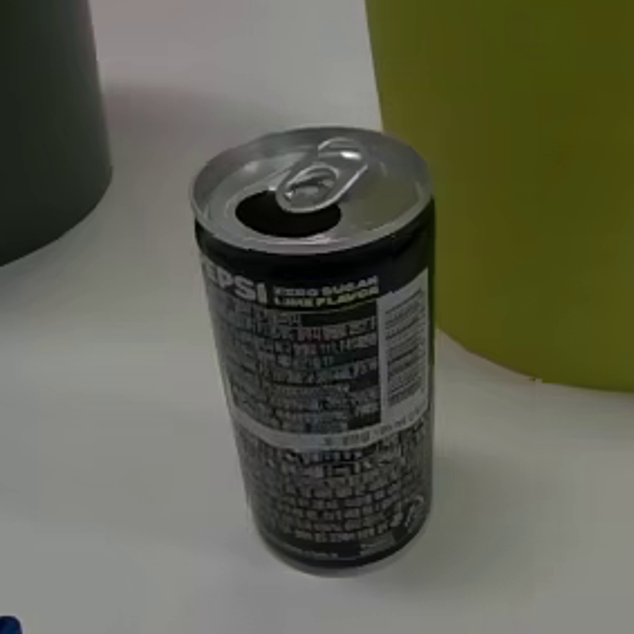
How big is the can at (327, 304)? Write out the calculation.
Actual size ≈ 11.0 cm
Opposite edges: (300, 128), (367, 562)
Size in the image = √((367 − 300)² + (562 − 128)²) = 439 px
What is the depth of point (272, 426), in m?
0.20
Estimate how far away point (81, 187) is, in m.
0.38
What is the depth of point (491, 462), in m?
0.26
